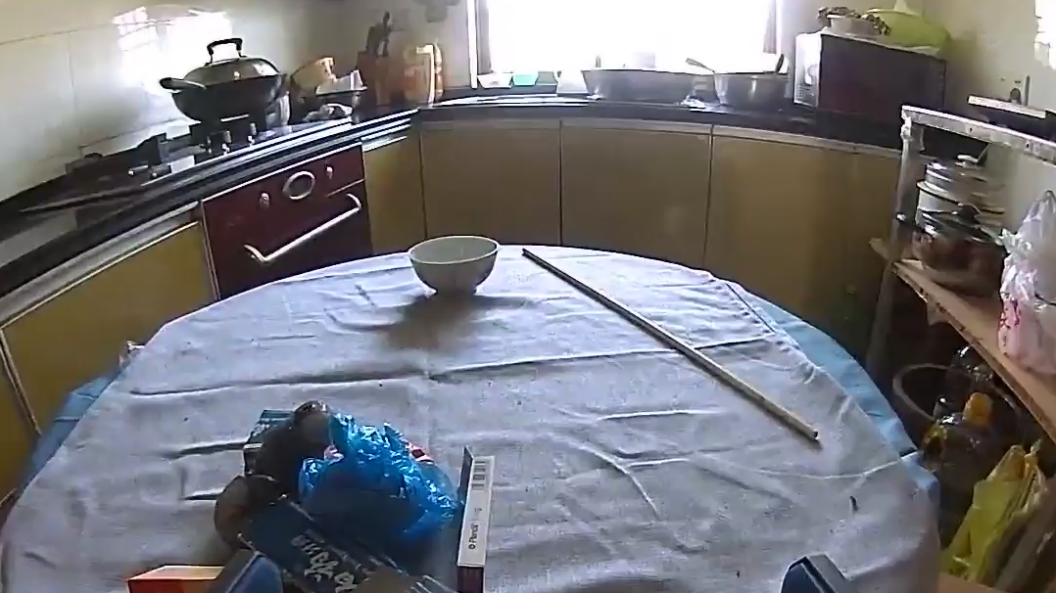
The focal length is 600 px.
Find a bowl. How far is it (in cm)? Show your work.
Location: (453, 262)
Opposite edges: (411, 265), (493, 265)
Span in the image = 493 - 411 = 82 px
True span ≈ 10.2 cm
Depth = focal length × true span / span in the image = 600 × 10.2 / 82 = 74.6 cm
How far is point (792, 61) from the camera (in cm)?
180.2
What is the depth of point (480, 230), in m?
1.798
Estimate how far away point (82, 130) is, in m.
1.060
